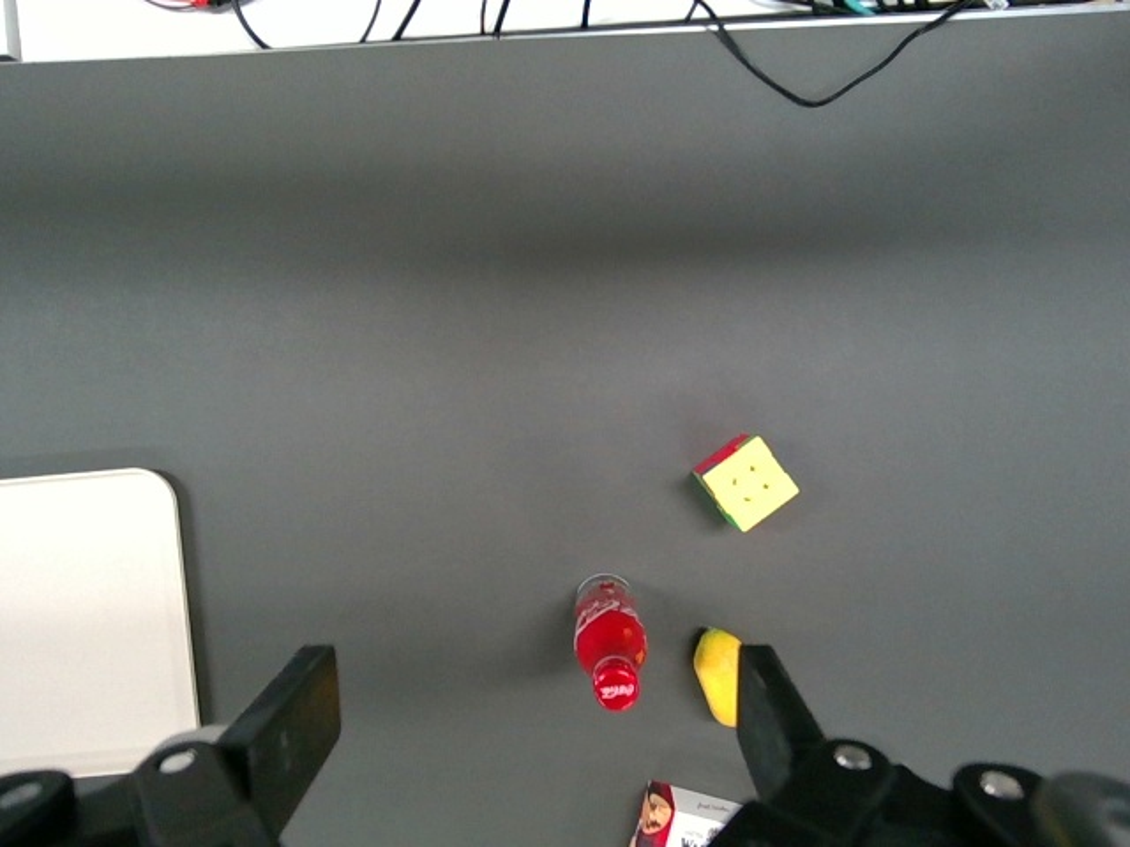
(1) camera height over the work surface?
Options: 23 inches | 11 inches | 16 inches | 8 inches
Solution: 23 inches
